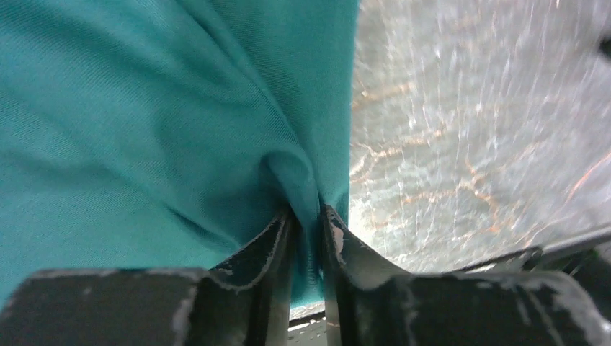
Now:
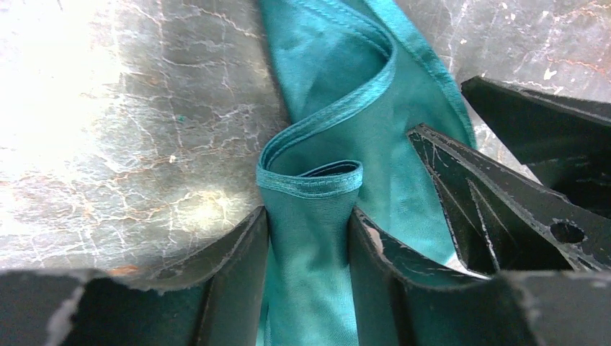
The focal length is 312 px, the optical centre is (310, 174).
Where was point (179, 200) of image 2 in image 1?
out of view
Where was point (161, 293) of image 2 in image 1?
on the gripper
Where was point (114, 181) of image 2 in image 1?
out of view
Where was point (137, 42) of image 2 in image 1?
out of view
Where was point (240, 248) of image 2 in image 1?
on the gripper
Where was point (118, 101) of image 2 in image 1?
out of view
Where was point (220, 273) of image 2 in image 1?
on the gripper
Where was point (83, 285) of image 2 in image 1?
on the gripper
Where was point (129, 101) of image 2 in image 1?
out of view
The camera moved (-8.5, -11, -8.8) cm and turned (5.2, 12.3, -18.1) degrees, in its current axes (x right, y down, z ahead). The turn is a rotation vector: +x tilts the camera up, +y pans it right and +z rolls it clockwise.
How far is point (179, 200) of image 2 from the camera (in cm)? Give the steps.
In image 1: out of view, so can't triangulate
Depth ~ 14.4 cm
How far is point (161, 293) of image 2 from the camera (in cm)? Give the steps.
In image 1: it moves with the camera, so can't triangulate
Depth ~ 4.1 cm
